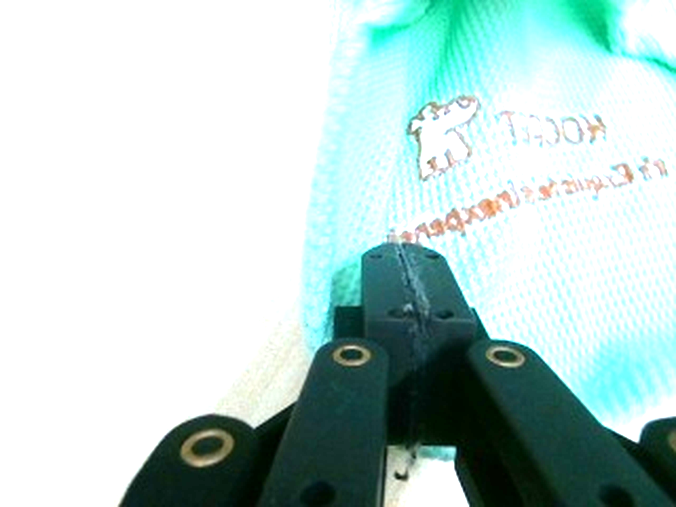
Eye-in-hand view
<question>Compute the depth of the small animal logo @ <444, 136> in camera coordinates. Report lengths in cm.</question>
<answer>11.2 centimeters</answer>
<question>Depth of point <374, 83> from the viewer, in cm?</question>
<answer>11.7 centimeters</answer>
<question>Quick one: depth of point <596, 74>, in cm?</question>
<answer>13.0 centimeters</answer>
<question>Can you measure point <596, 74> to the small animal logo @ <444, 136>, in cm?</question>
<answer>5.8 centimeters</answer>
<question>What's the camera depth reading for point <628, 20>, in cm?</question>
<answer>13.1 centimeters</answer>
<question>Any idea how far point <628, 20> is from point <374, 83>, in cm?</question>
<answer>8.2 centimeters</answer>
